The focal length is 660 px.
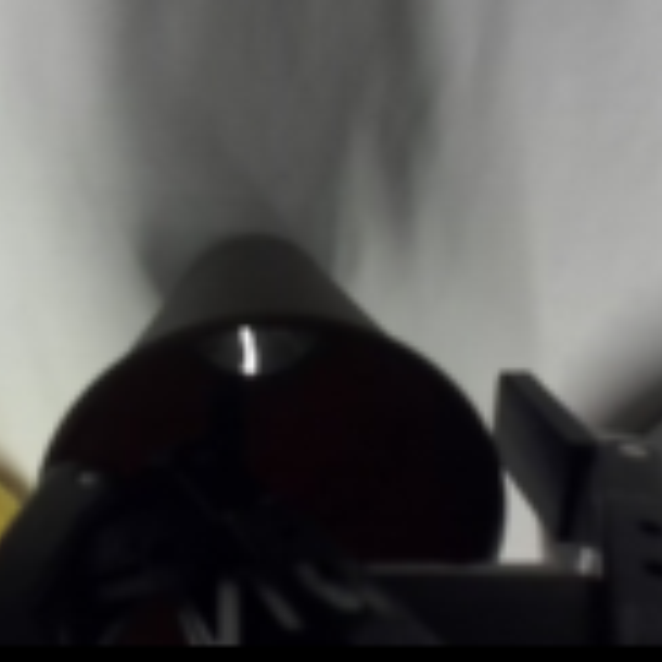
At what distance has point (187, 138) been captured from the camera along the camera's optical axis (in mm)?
225

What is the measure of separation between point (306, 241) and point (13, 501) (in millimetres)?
155

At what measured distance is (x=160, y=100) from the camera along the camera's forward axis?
21.9 cm

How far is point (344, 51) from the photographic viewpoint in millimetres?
221

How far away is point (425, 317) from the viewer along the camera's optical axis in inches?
10.22

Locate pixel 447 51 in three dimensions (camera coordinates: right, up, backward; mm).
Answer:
(39, 95, -225)

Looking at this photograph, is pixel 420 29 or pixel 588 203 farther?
pixel 588 203

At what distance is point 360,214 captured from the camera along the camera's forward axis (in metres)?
0.242

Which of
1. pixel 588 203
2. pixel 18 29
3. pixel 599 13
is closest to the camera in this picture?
pixel 18 29

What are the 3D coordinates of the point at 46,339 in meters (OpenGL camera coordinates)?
(-0.111, -0.003, -0.245)

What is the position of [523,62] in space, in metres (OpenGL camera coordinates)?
(0.065, 0.092, -0.229)

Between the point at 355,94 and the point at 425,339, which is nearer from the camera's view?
the point at 355,94

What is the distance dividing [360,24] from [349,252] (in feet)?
0.257

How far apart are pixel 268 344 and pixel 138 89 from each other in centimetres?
9.9

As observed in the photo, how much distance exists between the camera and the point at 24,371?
0.818 feet

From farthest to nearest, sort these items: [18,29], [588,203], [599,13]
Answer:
[588,203]
[599,13]
[18,29]

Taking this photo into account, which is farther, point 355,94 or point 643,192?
point 643,192

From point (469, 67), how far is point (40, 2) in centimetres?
14.5

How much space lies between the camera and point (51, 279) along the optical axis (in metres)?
0.237

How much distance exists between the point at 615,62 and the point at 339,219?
0.107m

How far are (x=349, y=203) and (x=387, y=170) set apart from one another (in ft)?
0.058

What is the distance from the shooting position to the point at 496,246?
0.252 meters

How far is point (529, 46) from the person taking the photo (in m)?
0.228
